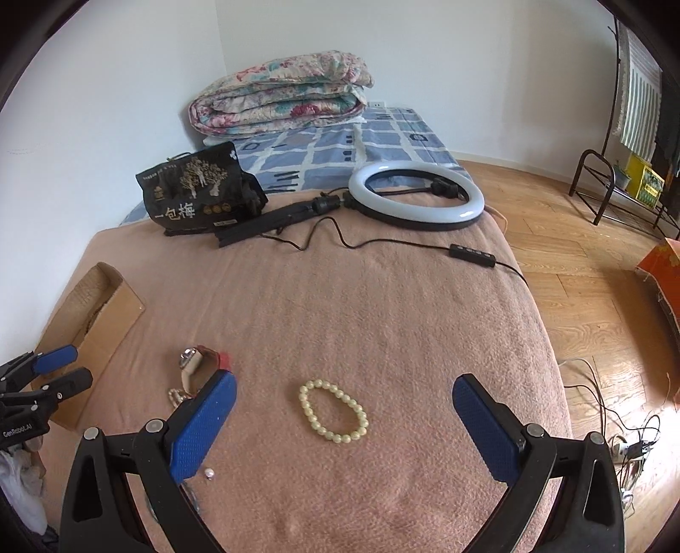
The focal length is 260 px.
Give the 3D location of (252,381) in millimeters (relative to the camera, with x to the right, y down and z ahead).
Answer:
(-90, 87, 243)

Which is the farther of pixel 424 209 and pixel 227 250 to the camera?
pixel 227 250

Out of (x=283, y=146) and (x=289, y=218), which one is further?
(x=283, y=146)

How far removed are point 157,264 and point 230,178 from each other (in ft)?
0.675

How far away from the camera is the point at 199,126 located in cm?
79.6

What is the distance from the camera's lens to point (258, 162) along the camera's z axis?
665 mm

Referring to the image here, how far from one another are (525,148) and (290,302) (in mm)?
1755

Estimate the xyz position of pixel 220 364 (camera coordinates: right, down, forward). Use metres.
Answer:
(-0.123, 0.071, 0.240)

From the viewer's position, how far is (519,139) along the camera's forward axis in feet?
3.681

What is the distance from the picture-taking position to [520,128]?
1065 millimetres

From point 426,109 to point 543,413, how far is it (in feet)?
4.929

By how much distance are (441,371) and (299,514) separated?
0.613 feet

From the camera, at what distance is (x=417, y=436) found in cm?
19.8

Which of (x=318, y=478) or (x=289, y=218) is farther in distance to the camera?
(x=289, y=218)

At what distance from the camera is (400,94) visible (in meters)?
1.078

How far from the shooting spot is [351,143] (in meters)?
0.702

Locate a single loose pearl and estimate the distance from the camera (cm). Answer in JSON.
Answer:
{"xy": [208, 473], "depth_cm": 17.8}

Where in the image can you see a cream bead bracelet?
(334, 411)

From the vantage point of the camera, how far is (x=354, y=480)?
0.179 meters
